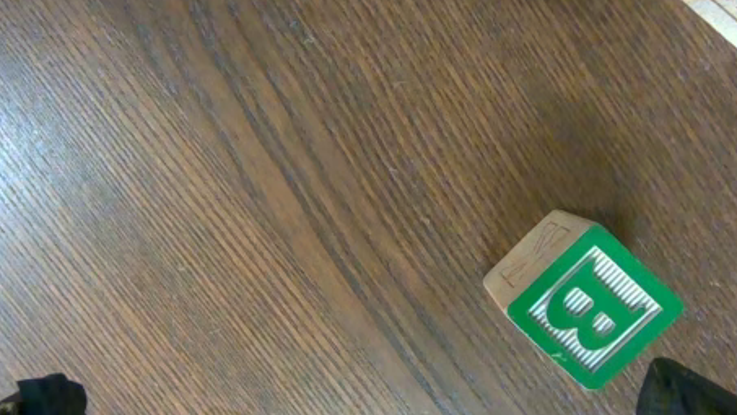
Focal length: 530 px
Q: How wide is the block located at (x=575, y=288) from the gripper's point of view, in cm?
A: roughly 3.9cm
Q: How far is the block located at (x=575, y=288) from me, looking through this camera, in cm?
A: roughly 12.1cm
